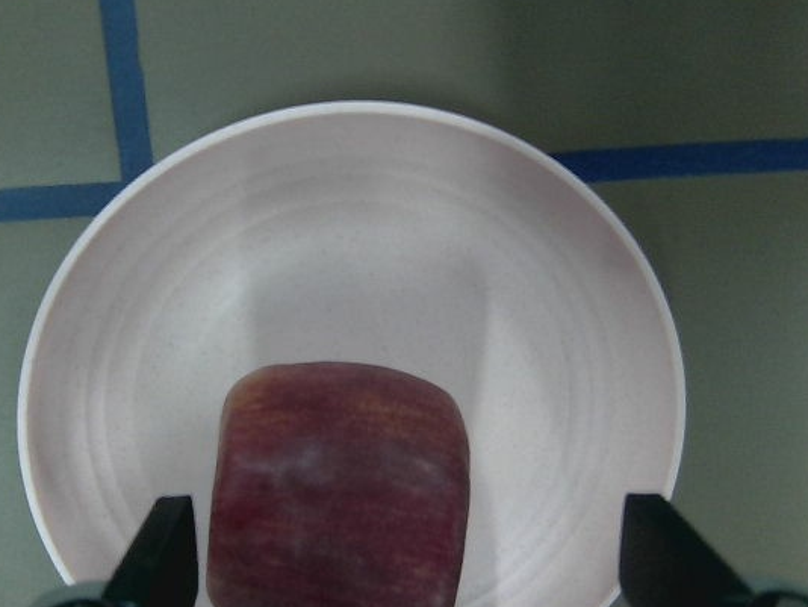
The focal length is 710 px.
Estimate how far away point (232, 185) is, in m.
0.197
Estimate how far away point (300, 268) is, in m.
0.215
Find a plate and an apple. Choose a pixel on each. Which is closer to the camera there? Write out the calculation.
Plate: pixel (359, 239), depth ≈ 21.3 cm
Apple: pixel (336, 527), depth ≈ 15.8 cm
Compare the depths: 15.8 < 21.3
Answer: apple
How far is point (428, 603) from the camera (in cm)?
16.2
